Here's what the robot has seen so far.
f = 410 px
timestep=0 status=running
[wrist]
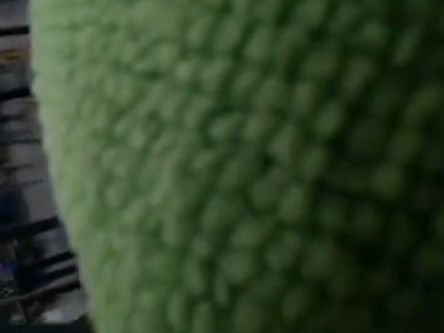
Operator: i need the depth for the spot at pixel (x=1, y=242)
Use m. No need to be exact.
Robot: Roughly 3.3 metres
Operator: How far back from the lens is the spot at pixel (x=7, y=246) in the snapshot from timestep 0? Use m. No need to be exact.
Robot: Roughly 3.3 metres
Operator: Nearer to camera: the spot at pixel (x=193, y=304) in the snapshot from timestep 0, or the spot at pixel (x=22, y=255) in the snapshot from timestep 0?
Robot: The spot at pixel (x=193, y=304) in the snapshot from timestep 0
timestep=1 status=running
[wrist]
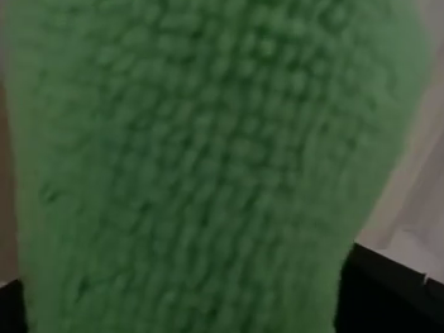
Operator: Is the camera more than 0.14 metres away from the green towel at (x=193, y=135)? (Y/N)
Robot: N
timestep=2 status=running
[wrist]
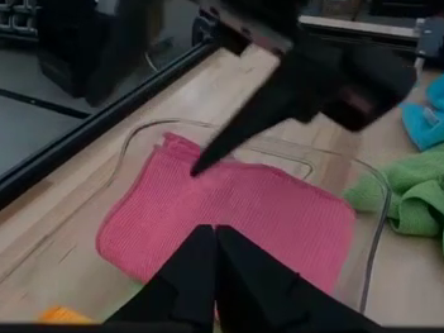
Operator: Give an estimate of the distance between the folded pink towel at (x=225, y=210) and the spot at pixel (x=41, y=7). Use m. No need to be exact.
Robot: Roughly 2.4 metres
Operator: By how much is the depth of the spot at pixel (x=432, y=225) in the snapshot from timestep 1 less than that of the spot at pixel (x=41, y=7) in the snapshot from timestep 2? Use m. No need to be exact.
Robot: 2.0 metres
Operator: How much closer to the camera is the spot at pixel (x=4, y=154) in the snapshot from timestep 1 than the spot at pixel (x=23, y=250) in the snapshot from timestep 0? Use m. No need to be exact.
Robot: 3.2 metres
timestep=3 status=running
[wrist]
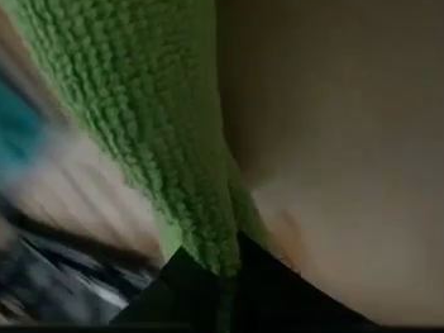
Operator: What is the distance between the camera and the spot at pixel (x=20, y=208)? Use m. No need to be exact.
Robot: Roughly 0.5 metres
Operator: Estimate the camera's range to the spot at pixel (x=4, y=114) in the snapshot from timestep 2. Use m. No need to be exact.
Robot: Roughly 2.2 metres
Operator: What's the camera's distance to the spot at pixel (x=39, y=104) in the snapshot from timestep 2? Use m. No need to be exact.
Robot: Roughly 2.4 metres
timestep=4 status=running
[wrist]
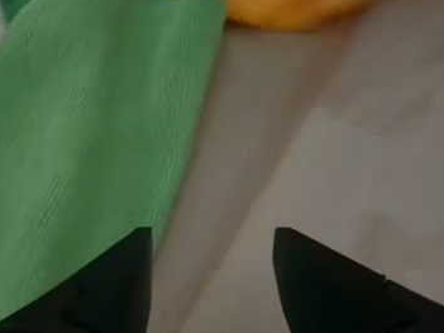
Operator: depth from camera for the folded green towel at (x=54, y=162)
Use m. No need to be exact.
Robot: Roughly 0.2 metres
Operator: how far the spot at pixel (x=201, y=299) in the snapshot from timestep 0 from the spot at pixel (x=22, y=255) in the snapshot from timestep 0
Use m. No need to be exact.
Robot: Roughly 3.7 metres
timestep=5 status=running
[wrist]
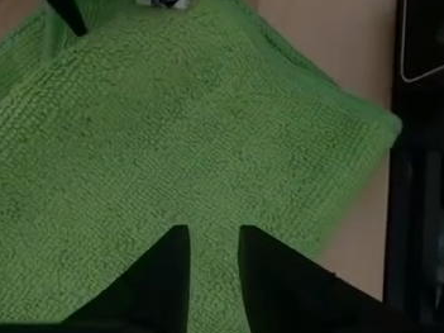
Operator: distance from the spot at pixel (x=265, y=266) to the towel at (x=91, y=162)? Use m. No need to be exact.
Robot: Roughly 0.1 metres
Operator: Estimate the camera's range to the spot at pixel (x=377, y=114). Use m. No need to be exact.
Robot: Roughly 0.2 metres
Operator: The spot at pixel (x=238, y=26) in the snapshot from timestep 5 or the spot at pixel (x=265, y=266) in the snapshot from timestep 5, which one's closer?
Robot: The spot at pixel (x=265, y=266) in the snapshot from timestep 5
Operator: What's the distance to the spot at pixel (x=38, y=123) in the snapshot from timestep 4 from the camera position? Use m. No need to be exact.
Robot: Roughly 0.2 metres
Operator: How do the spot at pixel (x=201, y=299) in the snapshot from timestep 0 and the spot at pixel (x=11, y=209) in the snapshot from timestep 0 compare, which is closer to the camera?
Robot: The spot at pixel (x=201, y=299) in the snapshot from timestep 0
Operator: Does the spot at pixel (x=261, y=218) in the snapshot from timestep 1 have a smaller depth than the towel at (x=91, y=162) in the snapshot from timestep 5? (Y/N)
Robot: Y
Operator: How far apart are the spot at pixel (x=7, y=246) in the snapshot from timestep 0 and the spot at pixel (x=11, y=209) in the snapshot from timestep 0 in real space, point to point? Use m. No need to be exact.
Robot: Roughly 0.5 metres
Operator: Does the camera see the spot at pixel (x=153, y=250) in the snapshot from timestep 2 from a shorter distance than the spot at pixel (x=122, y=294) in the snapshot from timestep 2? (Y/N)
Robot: Y
